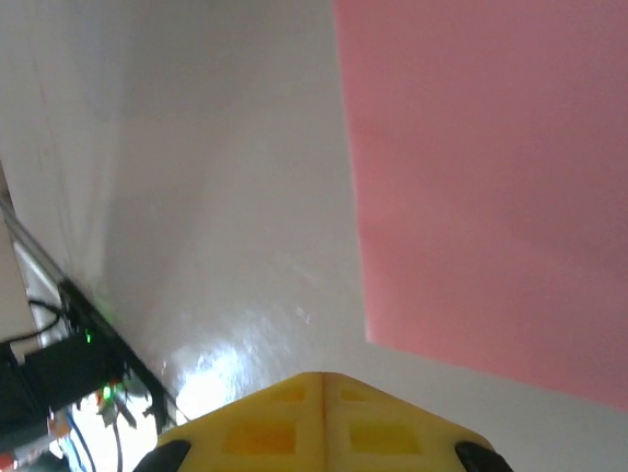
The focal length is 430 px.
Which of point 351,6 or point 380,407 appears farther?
point 351,6

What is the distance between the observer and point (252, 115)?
0.171 m

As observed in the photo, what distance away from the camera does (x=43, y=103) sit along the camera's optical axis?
343 mm

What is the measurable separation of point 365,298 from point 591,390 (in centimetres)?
7.4

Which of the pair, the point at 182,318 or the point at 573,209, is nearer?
the point at 573,209

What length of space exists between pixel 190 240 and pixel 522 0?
19.2 centimetres

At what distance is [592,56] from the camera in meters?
0.090

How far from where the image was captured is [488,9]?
0.332ft

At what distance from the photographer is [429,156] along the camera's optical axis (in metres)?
0.124

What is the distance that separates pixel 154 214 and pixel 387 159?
17.5 cm

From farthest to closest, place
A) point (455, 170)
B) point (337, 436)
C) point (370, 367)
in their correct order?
point (370, 367) > point (455, 170) > point (337, 436)

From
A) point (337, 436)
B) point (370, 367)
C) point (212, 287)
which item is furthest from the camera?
point (212, 287)

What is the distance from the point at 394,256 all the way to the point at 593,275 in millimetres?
58

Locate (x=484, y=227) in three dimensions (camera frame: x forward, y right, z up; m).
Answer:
(0.119, 0.047, 0.002)

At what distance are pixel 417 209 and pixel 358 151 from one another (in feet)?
0.090

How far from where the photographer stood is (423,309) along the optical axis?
0.142 meters

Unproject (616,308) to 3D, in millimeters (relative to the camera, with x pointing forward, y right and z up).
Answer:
(101, 73, -17)

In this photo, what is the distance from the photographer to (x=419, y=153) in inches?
4.95

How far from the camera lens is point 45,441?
1.204 feet

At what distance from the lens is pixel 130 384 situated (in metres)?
0.391

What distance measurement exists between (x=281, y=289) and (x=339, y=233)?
0.165 ft

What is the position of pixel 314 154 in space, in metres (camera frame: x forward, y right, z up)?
(0.155, 0.000, 0.029)

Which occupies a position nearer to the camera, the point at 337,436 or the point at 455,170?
the point at 337,436
